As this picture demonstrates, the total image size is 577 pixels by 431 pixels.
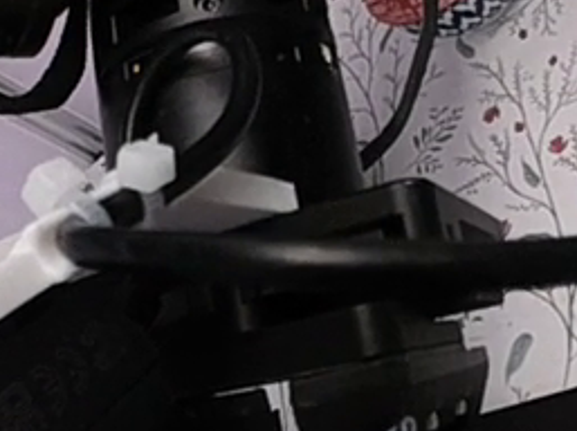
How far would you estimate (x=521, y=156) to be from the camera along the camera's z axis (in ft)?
1.346

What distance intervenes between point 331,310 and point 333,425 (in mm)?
19

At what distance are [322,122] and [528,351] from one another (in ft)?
0.778

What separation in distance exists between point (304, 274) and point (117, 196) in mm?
31

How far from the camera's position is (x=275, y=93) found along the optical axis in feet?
0.498

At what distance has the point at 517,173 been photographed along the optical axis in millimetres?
406

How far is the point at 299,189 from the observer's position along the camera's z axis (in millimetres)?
147

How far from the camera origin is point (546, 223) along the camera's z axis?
1.238 ft

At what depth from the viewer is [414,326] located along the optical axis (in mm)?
128

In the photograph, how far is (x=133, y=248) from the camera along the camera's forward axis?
8.2 cm

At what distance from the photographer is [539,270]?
2.76 inches

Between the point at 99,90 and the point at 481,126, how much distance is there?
32.0cm

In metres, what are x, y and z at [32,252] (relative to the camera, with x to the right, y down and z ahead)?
(-0.029, 0.004, 0.084)

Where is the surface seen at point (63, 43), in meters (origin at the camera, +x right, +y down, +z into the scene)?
(-0.051, -0.040, 0.168)

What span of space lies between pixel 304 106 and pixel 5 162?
0.778 metres

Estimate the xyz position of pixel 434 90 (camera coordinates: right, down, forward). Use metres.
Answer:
(0.093, -0.082, 0.488)

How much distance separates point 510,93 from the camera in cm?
43.7
